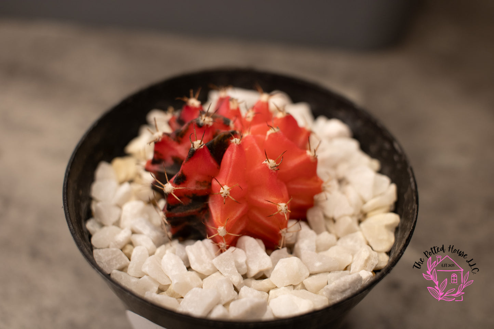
**Question:** What's the minimum gripper opening that fits around the red cactus in inches? Answer in JSON.
**Answer:** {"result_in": 1.7}

**Question:** How far from the white pebble at column 342, row 287 is the red cactus at column 235, row 172 in inches? Answer in JSON.
**Answer:** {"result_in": 1.4}

